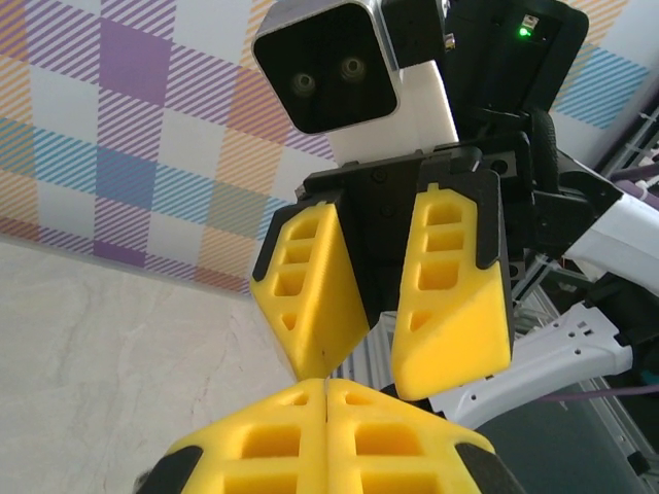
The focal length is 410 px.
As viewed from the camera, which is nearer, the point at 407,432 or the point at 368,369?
the point at 407,432

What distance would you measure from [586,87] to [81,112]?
711 millimetres

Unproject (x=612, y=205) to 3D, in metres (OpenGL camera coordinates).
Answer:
(0.179, 0.027, -0.249)

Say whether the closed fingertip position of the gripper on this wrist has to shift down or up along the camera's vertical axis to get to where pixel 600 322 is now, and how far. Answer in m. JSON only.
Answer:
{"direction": "down", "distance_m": 0.036}

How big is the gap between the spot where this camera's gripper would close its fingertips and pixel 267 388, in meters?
0.493

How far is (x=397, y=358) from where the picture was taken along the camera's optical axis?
9.7 centimetres

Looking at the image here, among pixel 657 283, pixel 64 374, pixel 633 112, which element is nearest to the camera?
pixel 657 283

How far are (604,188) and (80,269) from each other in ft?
2.149

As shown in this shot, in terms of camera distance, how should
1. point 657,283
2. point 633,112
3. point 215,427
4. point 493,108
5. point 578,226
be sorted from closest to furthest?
point 215,427
point 493,108
point 578,226
point 657,283
point 633,112

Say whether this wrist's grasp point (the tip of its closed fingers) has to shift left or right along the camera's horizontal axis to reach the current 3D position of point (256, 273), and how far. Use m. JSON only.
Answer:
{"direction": "left", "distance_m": 0.023}

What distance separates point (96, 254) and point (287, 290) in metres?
0.692

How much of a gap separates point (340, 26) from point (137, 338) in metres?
0.532

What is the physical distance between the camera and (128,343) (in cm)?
53.7

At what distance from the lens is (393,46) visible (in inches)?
5.17

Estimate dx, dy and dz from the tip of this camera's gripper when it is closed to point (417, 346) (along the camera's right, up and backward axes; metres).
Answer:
(0.022, 0.012, -0.004)

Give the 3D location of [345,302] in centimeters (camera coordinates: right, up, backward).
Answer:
(0.8, -1.9, -14.3)

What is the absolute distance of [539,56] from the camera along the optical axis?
7.46 inches

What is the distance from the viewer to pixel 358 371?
63.3cm

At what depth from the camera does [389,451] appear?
7.3 cm

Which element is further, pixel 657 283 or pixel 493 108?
pixel 657 283

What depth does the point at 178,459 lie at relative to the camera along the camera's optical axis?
6.0 cm

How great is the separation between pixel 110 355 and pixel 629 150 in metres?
0.771

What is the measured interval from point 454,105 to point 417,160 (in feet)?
0.233

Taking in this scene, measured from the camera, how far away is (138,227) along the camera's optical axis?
0.677 m

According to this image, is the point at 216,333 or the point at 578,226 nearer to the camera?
the point at 578,226

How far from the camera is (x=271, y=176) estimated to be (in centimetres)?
62.8

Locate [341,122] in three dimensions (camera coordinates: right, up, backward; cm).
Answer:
(0.7, 4.7, -15.3)
